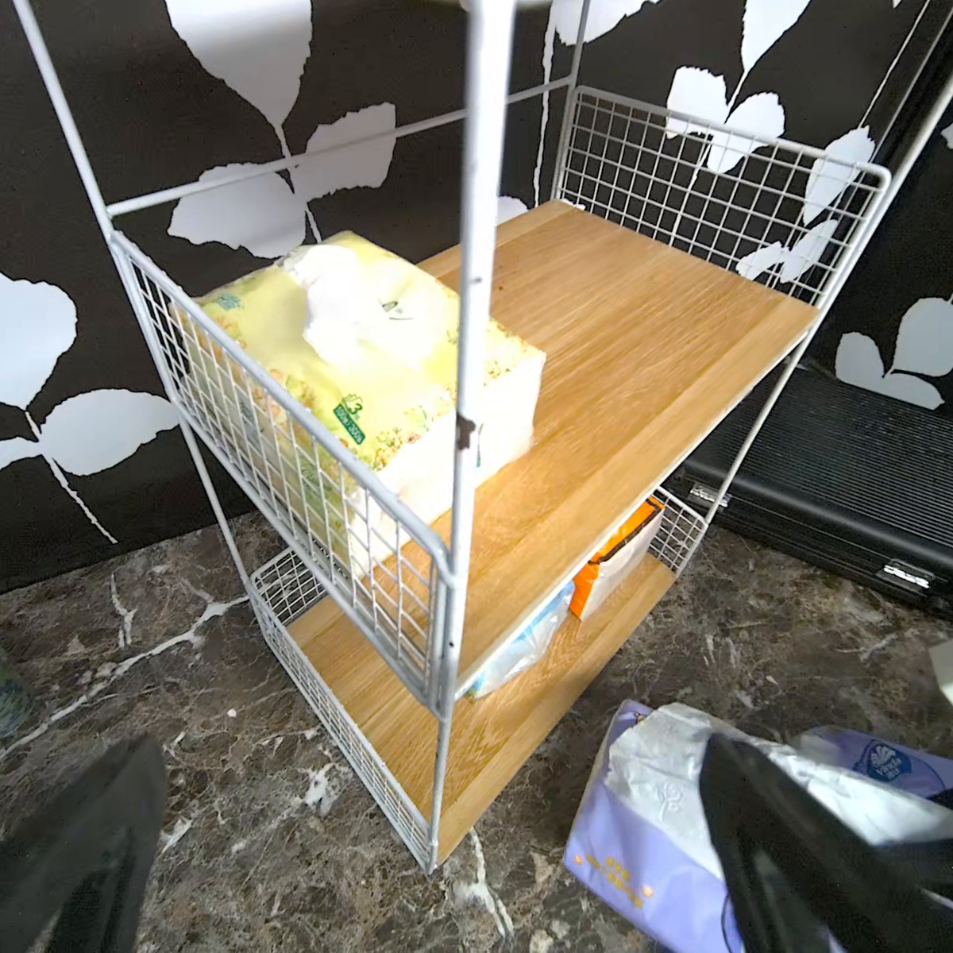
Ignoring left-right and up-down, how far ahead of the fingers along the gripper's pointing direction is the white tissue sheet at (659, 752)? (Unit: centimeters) Along where the gripper points, the separation between its tips and the white tissue sheet at (659, 752) is 13.1 centimeters.
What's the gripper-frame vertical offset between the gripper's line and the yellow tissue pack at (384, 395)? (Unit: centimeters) In end-effector coordinates, the vertical delta from the gripper's pointing axis to the yellow tissue pack at (384, 395) is 2.7 centimeters up.
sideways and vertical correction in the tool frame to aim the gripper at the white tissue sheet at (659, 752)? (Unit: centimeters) To line the gripper up with the white tissue sheet at (659, 752) in its own frame, it should move 11.9 centimeters right and 17.6 centimeters down.
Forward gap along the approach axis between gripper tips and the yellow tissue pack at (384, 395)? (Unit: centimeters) For the fingertips to be even with the yellow tissue pack at (384, 395), the arm must advance 10.4 centimeters.
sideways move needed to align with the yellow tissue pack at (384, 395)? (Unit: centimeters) The left-right offset of the yellow tissue pack at (384, 395) with respect to the end effector is 1.9 centimeters left.
